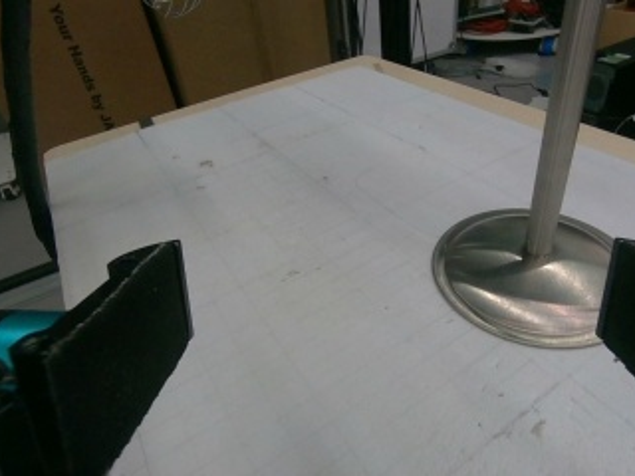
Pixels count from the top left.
> I'm wondering how far the spot at (306, 290) is from the spot at (512, 40). [centimeters] Leave out the unit.
314.5
> How much farther off is the spot at (306, 290) than the spot at (133, 399) (centimeters)? Leave out the unit.
25.6
> Which is further into the scene, the spot at (181, 22) or the spot at (512, 40)?
spot at (512, 40)
> Depth reading at the spot at (338, 233) (centimeters)? Leave out the unit.
37.9
> Can you tell how far the spot at (608, 191) is from the camera (centimeters)? Leave out the unit.
37.0
> What's the camera's distance to the spot at (403, 248) (centimeters)? Leave out the unit.
35.0
> Calculate the distance from the spot at (133, 399) to the spot at (403, 248). [centimeters] Leave out the unit.
29.6
> How much is the distance from the spot at (608, 191) to the spot at (181, 22) (centimeters)? Leave out the unit.
167.8
